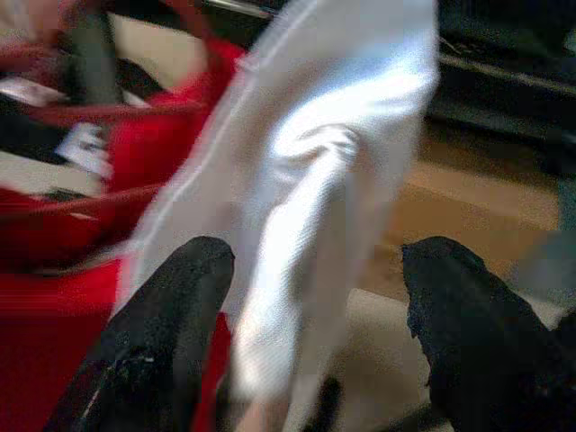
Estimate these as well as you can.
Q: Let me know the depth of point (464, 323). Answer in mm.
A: 71 millimeters
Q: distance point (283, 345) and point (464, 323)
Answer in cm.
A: 4.5 centimeters
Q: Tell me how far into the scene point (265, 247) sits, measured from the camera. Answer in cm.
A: 10.8 centimeters
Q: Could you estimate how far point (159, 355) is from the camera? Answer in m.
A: 0.060 meters
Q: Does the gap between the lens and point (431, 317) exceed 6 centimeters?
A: Yes
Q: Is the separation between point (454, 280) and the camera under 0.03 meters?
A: No
